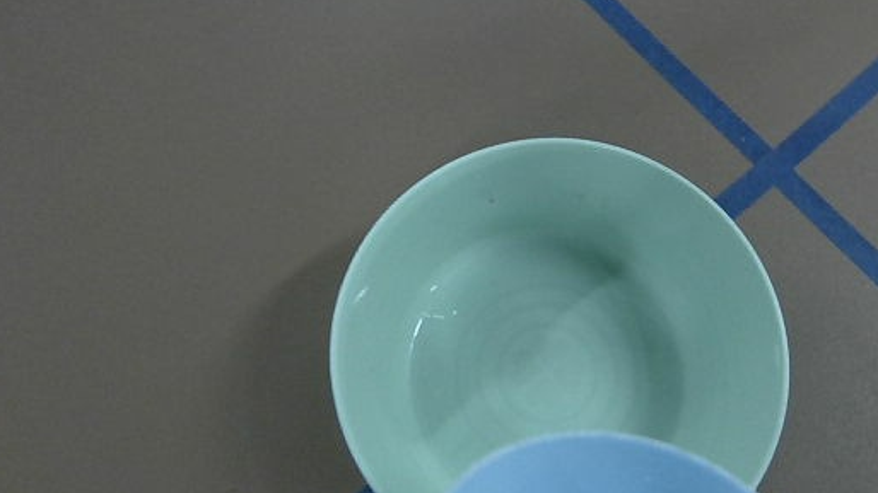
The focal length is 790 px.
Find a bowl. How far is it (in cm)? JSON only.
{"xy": [554, 285], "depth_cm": 25.4}
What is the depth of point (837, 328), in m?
0.260
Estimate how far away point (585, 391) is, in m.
0.243
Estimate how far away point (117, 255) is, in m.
0.254
